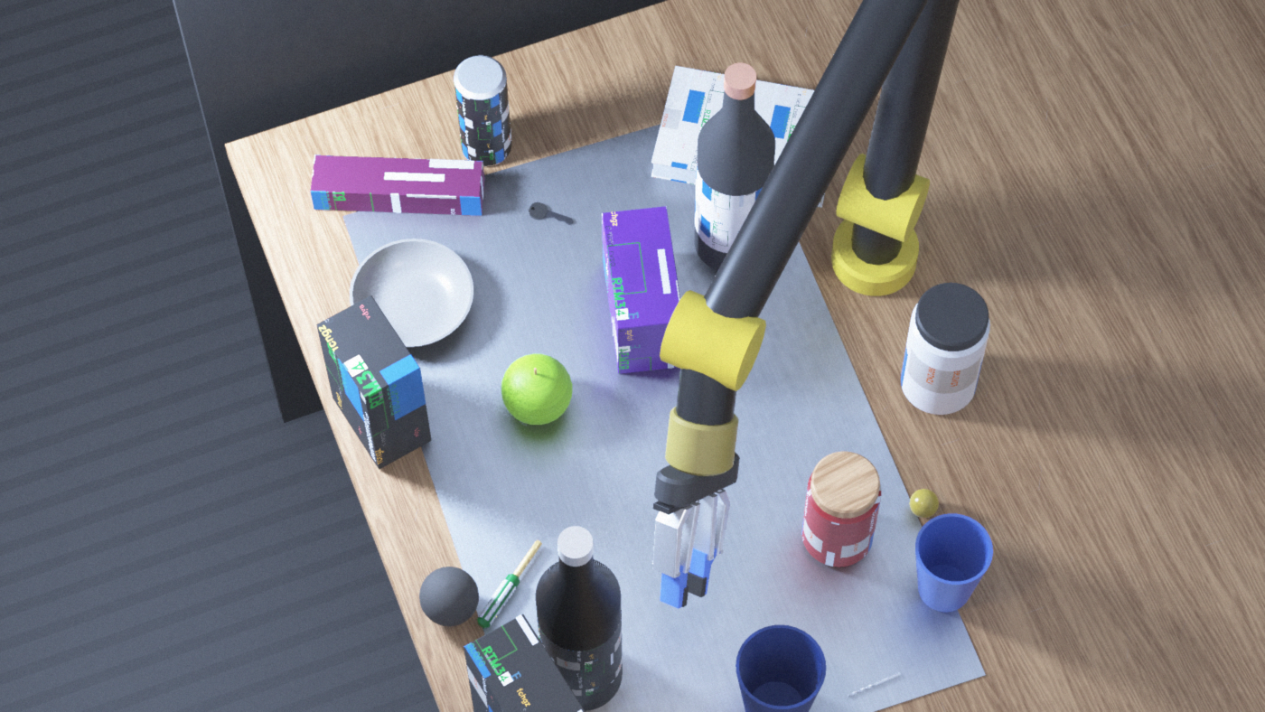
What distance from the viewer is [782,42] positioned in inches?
114.16

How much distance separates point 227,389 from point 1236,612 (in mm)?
1453

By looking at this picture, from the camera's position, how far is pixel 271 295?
3.208m

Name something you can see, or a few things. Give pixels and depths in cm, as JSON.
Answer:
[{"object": "box", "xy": [375, 381], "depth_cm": 253.1}, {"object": "jar", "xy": [945, 348], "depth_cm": 256.7}]

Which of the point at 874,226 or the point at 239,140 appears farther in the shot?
the point at 239,140

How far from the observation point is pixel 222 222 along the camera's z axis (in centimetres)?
362.8

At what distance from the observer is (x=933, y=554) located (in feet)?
8.474

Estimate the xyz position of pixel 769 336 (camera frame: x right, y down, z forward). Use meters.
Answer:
(0.138, -0.020, 2.728)

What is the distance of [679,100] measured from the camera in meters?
2.830

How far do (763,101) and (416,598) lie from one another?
25.63 inches

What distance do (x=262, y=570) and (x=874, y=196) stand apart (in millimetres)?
1114

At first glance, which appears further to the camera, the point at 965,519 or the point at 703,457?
the point at 965,519

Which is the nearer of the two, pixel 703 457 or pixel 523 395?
pixel 703 457

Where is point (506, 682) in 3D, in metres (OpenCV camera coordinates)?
(-0.107, 0.278, 2.303)

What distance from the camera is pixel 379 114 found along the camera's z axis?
2858 millimetres

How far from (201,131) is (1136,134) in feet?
4.630

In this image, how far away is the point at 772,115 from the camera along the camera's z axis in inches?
111.07

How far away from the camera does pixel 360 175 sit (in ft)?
9.113
